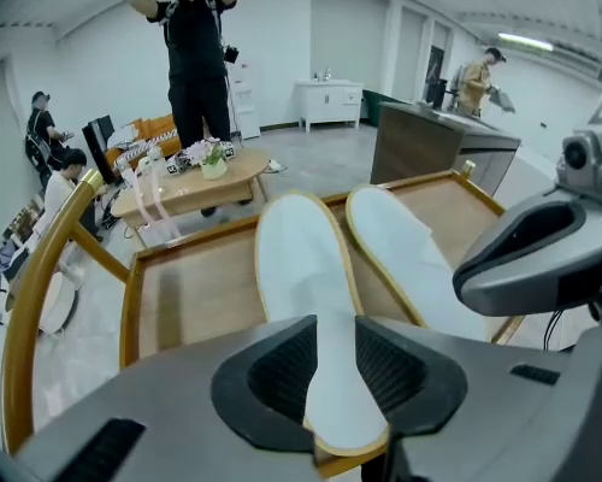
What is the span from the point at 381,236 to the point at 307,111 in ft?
9.416

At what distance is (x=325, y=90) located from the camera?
2.164 metres

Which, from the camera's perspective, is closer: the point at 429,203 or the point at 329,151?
the point at 429,203

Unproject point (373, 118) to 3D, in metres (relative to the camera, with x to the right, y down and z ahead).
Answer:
(1.254, -2.226, 2.699)

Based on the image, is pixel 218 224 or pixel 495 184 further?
pixel 218 224

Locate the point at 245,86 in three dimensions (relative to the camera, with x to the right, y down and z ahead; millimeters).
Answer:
(-860, -2107, 2030)

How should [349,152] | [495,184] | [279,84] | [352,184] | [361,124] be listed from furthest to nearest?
[361,124] > [279,84] > [349,152] > [352,184] > [495,184]

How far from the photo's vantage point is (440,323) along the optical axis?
151mm

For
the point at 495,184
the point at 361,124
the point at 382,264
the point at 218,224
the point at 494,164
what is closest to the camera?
the point at 382,264

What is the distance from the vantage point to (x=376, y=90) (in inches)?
105.25

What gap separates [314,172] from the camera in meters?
1.693

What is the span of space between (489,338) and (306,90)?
300.9 cm

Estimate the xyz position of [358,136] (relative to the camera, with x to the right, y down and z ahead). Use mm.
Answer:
(822, -1577, 2389)

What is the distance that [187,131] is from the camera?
0.934 metres

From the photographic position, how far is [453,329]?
0.143m

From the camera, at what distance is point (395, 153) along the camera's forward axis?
0.715 meters

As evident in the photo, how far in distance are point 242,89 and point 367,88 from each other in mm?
2287

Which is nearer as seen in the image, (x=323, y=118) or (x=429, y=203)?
(x=429, y=203)

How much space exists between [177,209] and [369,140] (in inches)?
98.80

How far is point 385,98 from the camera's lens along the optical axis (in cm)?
221.1

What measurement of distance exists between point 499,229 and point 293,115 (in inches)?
132.81

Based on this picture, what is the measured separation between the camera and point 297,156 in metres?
1.989

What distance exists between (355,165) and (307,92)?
4.826 ft
